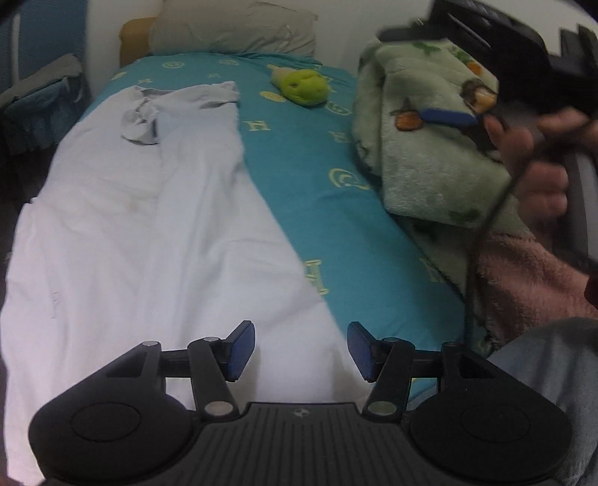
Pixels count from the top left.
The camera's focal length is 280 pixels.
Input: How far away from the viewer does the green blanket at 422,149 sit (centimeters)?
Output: 34.2
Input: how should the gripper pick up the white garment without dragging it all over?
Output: pinch an edge and lift slowly
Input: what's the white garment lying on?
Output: the bed
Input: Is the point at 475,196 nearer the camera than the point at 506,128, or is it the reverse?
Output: point at 506,128
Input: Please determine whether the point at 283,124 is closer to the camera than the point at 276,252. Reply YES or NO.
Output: NO
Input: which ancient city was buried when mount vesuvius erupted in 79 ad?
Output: pompeii was buried by the eruption, along with nearby herculaneum.
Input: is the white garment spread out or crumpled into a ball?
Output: spread out
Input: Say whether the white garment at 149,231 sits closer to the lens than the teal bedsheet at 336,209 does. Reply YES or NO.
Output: YES
